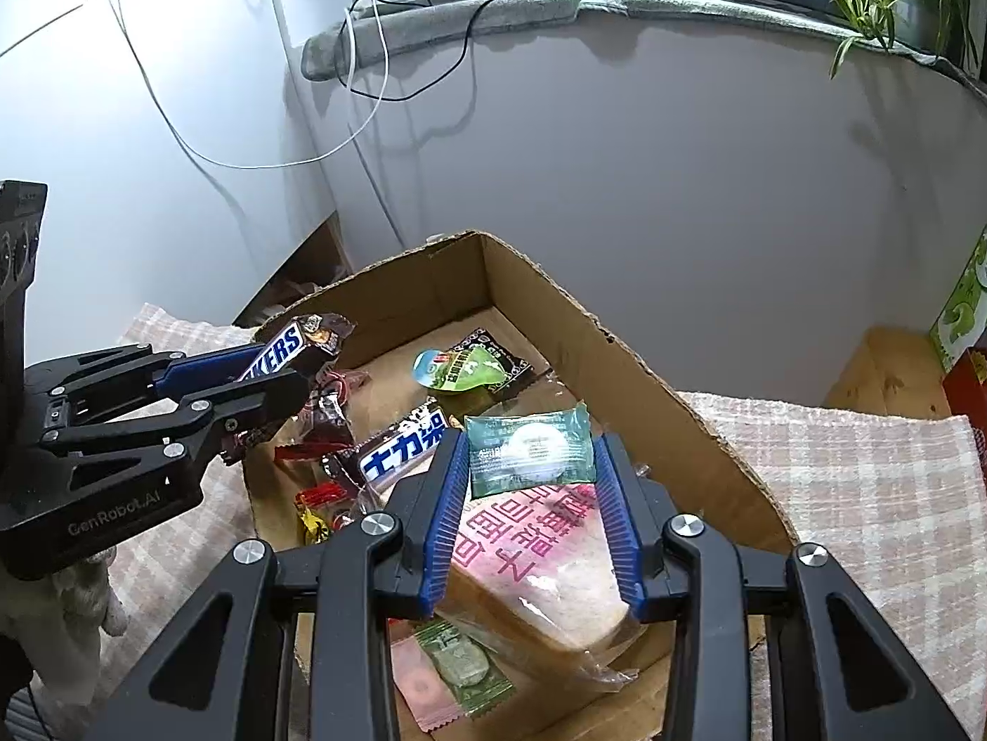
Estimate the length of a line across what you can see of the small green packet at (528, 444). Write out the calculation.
Actual size ≈ 2.0 cm
Edges: (525, 416), (534, 486)
Size in the image = √((534 − 525)² + (486 − 416)²) = 71 px
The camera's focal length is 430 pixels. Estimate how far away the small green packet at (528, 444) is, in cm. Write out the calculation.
Depth = focal length × actual size ÷ size in the image = 430 × 2.0 ÷ 71 = 12.1 cm
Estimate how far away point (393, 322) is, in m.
0.27
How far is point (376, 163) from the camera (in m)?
0.62
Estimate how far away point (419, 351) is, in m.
0.27
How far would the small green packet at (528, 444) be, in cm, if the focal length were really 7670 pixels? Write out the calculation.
Depth = focal length × actual size ÷ size in the image = 7670 × 2.0 ÷ 71 = 216.1 cm
